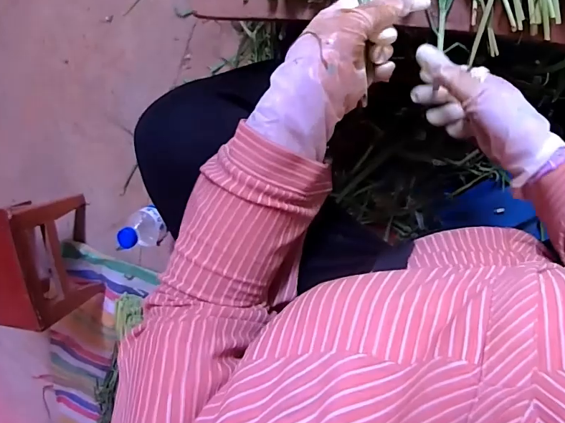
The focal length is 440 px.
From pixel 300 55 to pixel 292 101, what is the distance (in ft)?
0.115

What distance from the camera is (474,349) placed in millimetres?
193

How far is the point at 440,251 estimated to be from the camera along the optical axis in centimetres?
37.0

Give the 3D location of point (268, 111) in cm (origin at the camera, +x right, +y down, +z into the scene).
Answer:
(-1.2, -7.0, 31.0)

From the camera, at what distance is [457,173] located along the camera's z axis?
24.11 inches

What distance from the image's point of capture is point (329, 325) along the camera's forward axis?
0.229 meters

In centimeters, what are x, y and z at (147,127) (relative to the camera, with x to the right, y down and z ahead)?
(-12.3, -6.8, 37.5)

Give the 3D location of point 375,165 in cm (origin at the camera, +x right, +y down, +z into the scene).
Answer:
(15.5, -7.6, 72.1)

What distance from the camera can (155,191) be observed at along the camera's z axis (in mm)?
390

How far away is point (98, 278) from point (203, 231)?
799mm

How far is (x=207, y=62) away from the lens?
32.95 inches

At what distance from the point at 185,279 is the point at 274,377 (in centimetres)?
13.1

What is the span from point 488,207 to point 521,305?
0.409 meters

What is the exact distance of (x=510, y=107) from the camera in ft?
1.081

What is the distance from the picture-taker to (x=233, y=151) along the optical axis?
0.320 meters

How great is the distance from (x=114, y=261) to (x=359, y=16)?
2.909 feet

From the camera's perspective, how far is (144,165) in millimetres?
384

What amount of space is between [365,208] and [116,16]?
0.667 meters
